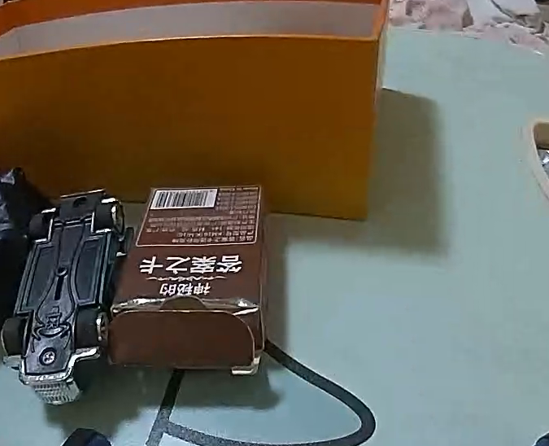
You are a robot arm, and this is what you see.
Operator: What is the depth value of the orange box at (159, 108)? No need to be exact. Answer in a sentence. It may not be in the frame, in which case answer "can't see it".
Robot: The orange box at (159, 108) lies at roughly 16 centimeters from the camera.
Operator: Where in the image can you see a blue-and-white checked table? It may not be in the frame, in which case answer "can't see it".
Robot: can't see it
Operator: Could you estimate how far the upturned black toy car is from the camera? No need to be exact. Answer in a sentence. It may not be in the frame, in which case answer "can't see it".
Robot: In camera coordinates, the upturned black toy car has a depth of 12 centimeters.
